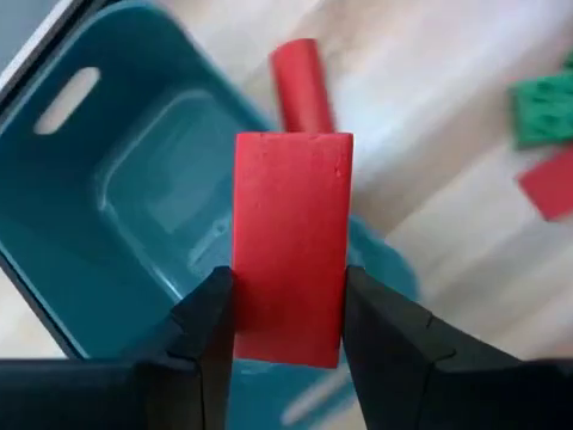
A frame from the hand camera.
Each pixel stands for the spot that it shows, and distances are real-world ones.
Prompt: The spot at pixel (x=336, y=302) and the spot at pixel (x=86, y=243): distance?
Response: ~203 millimeters

Prompt: does the spot at pixel (x=244, y=68) sit further than 500 millimeters away from the lens
Response: no

Prompt: what's the real distance the spot at pixel (x=264, y=405) to the spot at pixel (x=244, y=68)
Response: ~218 millimeters

Prompt: Say how far the spot at pixel (x=234, y=342) is from the spot at pixel (x=525, y=137).
Response: ~187 millimeters

